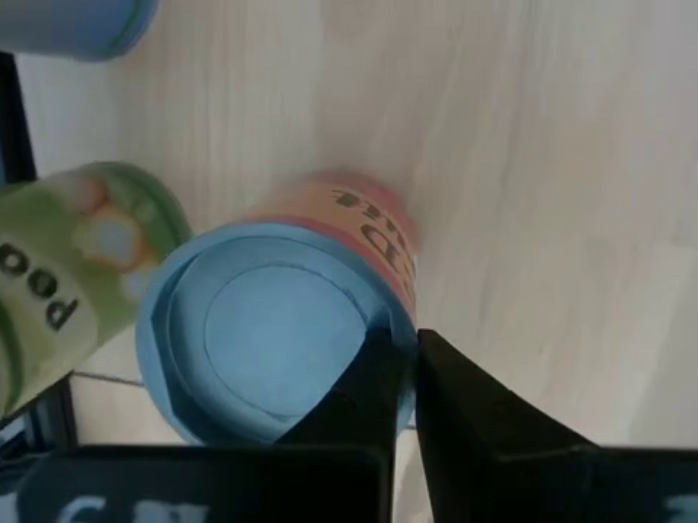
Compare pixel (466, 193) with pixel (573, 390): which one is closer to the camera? pixel (466, 193)
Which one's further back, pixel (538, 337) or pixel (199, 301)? pixel (538, 337)
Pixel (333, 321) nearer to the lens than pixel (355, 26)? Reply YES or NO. YES
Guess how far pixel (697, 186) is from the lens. approx. 19.8 centimeters
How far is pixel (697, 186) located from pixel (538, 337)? approx. 9.5 centimeters
